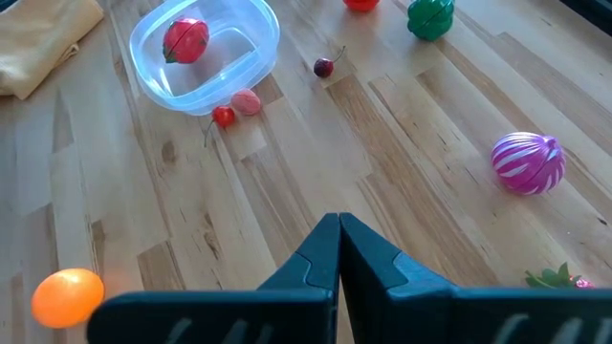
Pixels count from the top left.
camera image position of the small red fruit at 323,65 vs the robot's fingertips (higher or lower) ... higher
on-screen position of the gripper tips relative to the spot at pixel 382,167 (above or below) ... below
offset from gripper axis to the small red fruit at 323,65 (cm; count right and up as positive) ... 0.6, 4.7
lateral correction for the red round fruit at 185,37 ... left
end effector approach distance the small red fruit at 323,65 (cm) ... 29.3
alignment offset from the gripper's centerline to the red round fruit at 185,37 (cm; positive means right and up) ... -16.7, 7.9
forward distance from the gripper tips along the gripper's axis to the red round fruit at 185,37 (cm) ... 32.8
